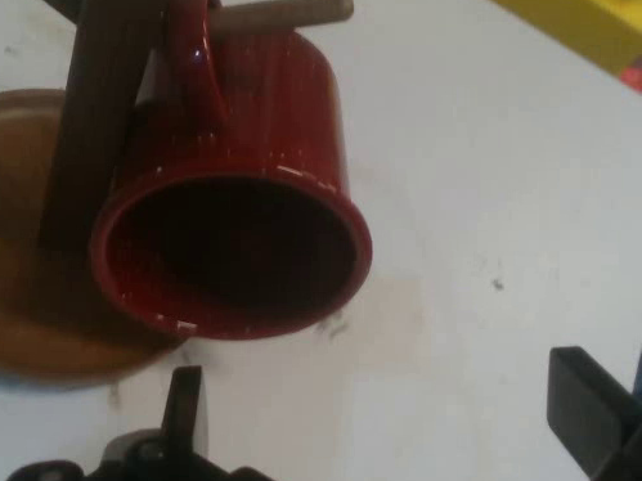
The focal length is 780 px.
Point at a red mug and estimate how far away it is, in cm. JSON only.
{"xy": [232, 234], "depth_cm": 33.3}
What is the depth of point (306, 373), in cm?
35.9
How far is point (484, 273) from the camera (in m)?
0.42
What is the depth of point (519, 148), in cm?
48.8
